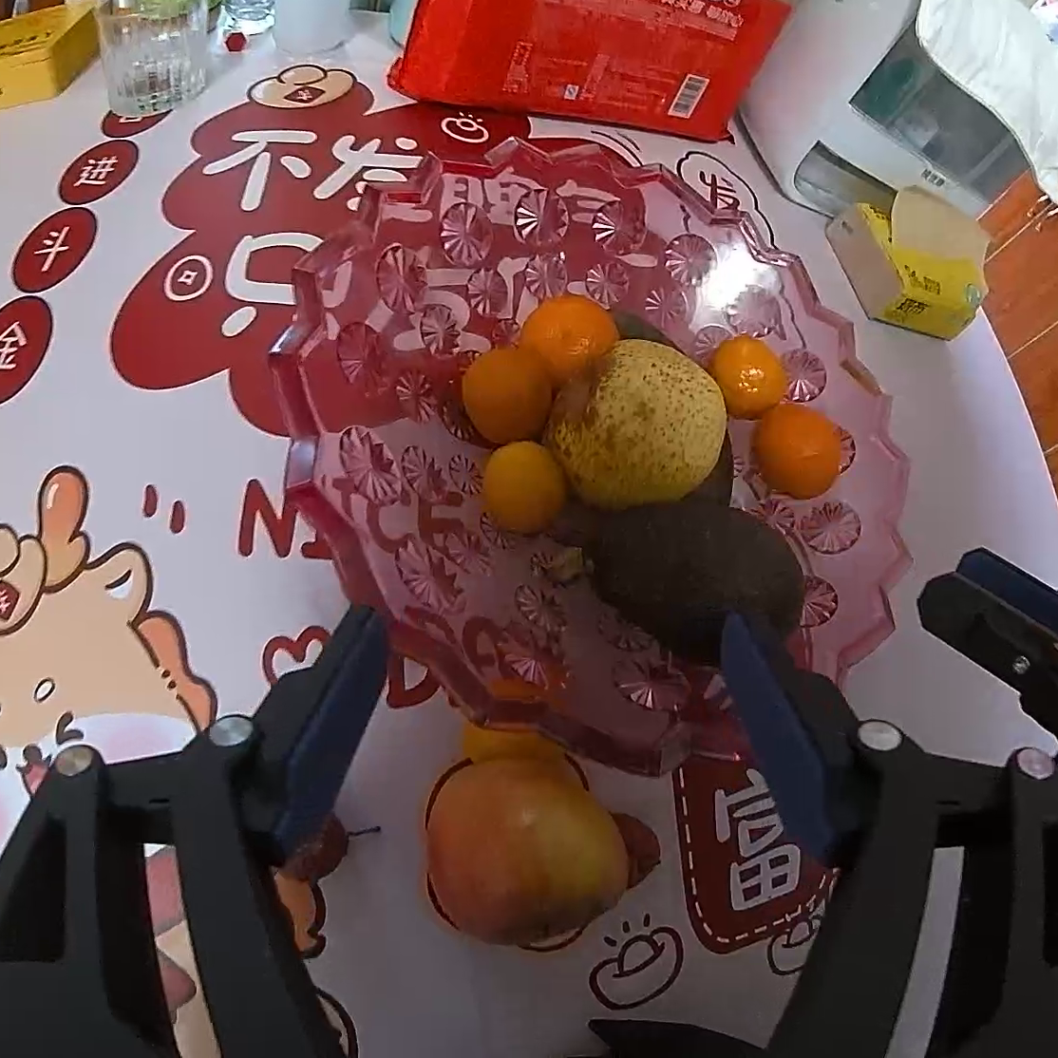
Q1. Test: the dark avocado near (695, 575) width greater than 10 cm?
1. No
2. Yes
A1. 1. No

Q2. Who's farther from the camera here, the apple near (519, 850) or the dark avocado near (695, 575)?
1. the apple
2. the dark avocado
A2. 2. the dark avocado

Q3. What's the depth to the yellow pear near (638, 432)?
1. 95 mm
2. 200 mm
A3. 2. 200 mm

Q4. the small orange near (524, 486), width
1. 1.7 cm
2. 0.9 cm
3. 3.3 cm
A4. 3. 3.3 cm

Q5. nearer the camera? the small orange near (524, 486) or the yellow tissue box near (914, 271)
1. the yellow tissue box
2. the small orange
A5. 2. the small orange

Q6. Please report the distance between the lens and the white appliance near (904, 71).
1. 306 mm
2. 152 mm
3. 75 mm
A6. 1. 306 mm

